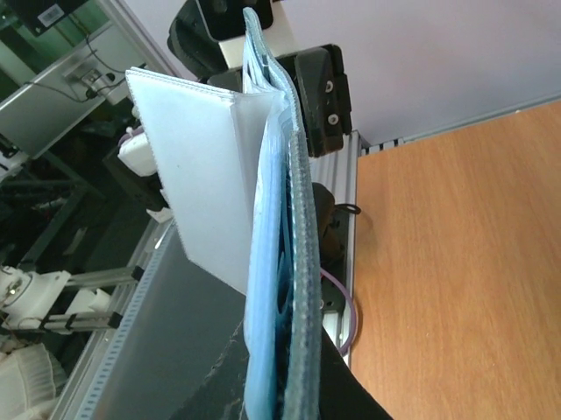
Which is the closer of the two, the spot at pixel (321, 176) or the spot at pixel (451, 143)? the spot at pixel (451, 143)
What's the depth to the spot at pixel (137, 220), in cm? ~285.3 centimeters
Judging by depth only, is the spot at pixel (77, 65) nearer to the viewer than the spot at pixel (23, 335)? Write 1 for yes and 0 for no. 1
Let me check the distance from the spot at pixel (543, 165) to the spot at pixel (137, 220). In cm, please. ~283.6 centimeters
